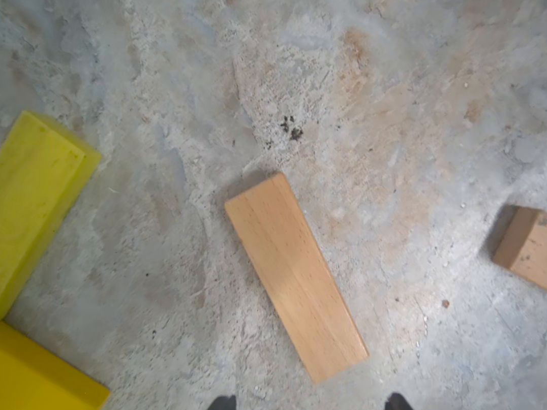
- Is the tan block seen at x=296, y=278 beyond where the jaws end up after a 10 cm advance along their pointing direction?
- nope
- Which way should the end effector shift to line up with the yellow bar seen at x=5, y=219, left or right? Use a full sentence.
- Relative to the gripper, the yellow bar seen at x=5, y=219 is on the left.
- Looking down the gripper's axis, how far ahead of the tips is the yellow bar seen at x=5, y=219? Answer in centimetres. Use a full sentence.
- Counting only the direction the gripper points, the yellow bar seen at x=5, y=219 is ahead of the jaw tips by 6 cm.
